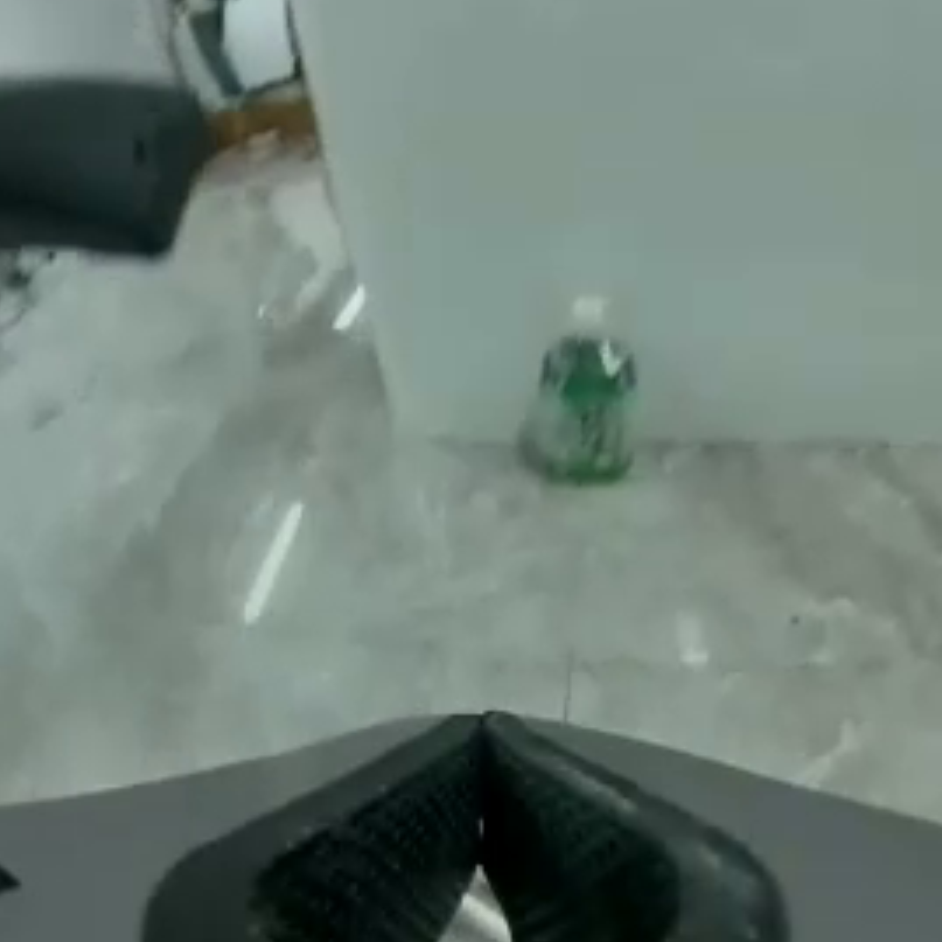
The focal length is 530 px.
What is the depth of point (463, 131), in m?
0.457
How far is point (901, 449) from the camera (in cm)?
58.4
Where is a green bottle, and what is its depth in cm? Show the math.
Position in the image: (576, 439)
Edge pixels: (538, 386), (632, 395)
Apparent span = sqrt((632 - 538)^2 + (395 - 386)^2) = 94 px
True span ≈ 9.6 cm
Distance from the camera = focal length * true span / apparent span = 530 * 9.6 / 94 = 54.1 cm
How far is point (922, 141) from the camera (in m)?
0.364
